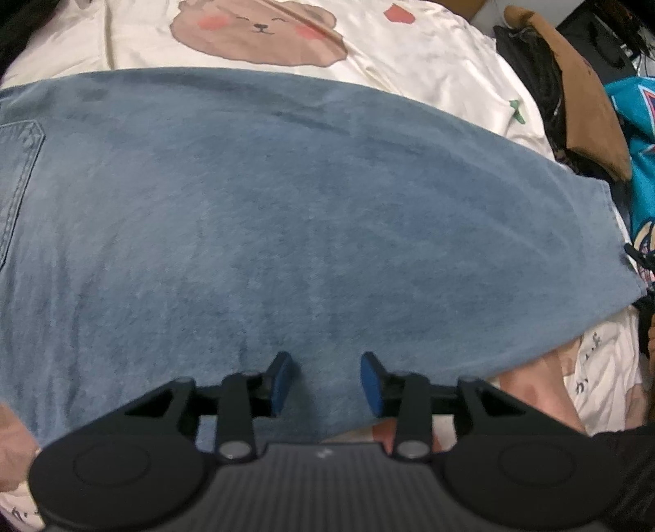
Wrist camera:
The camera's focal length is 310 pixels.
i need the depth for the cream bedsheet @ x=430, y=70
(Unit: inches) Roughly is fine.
Roughly 12 inches.
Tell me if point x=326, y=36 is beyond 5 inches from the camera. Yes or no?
Yes.
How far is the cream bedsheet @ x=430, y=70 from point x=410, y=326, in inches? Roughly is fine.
Roughly 13 inches.
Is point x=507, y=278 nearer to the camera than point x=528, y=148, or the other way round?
Point x=507, y=278.
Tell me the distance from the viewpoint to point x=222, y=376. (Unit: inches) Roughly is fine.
Roughly 6 inches.
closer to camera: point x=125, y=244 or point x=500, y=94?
Point x=125, y=244.
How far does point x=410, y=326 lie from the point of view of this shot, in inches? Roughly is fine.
Roughly 8 inches.
